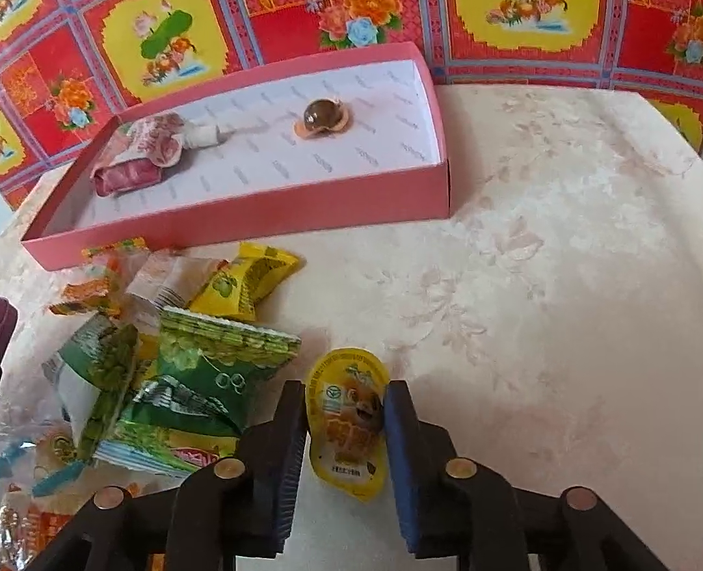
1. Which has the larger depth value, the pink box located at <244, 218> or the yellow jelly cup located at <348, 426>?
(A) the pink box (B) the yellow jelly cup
A
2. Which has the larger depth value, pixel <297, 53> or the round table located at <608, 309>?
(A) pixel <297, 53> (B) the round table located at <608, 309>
A
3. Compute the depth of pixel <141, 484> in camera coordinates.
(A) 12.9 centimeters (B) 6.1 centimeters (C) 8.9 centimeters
A
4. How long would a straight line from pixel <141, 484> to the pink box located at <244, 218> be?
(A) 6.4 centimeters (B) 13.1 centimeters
B
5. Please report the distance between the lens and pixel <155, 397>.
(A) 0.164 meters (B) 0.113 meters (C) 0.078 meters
B
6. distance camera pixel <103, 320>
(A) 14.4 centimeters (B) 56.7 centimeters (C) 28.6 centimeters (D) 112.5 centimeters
A
